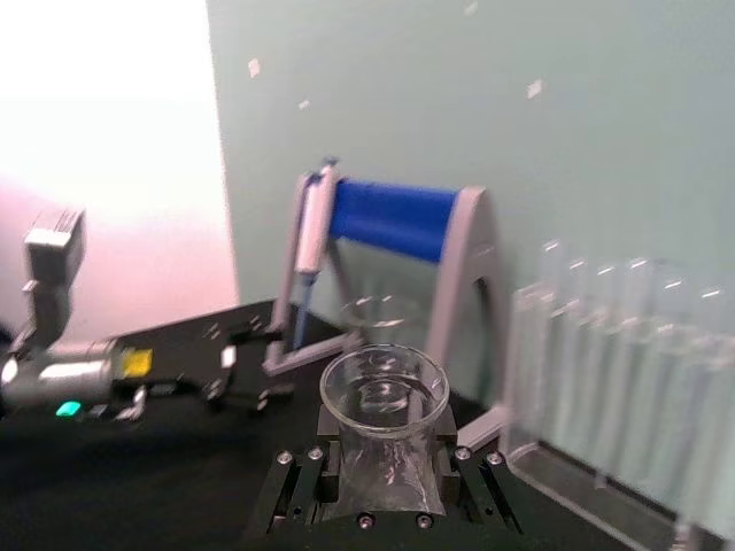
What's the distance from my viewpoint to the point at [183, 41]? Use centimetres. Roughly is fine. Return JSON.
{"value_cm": 94}
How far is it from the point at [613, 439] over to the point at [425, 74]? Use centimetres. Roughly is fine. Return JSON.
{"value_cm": 43}
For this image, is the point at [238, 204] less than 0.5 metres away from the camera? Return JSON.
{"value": false}
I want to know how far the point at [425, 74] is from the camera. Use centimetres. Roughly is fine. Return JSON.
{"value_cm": 52}
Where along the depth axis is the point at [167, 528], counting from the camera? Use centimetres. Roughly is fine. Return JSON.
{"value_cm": 38}
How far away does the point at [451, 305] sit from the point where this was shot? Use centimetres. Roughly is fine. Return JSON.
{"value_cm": 40}
